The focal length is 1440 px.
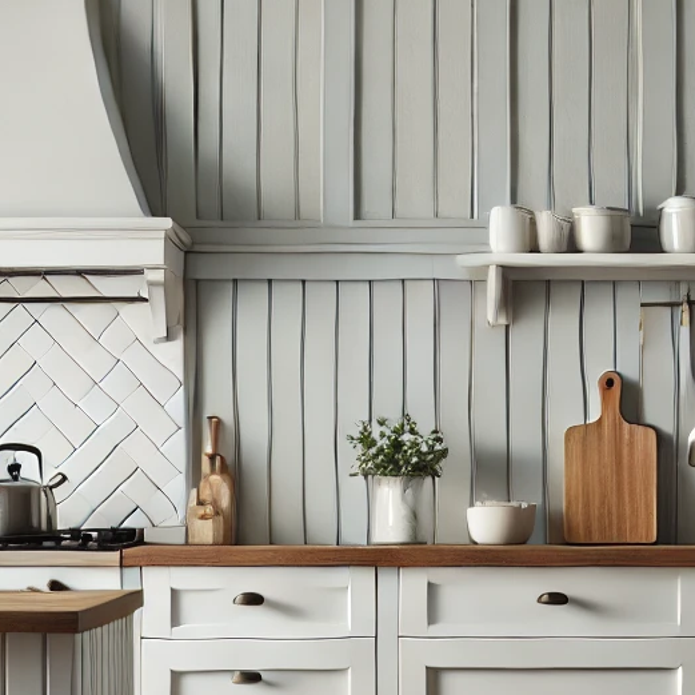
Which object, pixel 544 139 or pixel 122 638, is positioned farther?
pixel 544 139

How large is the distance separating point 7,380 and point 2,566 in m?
0.63

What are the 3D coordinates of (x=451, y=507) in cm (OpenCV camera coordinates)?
(29, 44, 396)

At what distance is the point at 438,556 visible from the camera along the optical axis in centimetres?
354

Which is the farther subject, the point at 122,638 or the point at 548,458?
the point at 548,458

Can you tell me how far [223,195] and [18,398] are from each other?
0.80m

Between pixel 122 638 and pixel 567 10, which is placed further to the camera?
pixel 567 10

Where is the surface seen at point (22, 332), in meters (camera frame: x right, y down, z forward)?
(-0.90, -0.04, 4.00)

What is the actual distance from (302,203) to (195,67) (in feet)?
1.60

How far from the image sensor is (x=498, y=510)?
12.2 ft

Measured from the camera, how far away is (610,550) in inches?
140

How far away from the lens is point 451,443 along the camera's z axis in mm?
3984

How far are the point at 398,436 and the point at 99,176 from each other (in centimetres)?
105

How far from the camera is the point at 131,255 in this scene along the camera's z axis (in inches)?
146

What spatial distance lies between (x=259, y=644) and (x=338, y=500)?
1.78 ft

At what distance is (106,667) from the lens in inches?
104

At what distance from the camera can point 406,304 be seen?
13.1ft

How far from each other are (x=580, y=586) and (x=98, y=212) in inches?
61.8

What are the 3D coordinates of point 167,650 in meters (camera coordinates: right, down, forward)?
(-0.45, 0.75, 3.58)

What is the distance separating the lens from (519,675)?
3555 millimetres

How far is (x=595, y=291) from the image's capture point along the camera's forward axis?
3987 mm
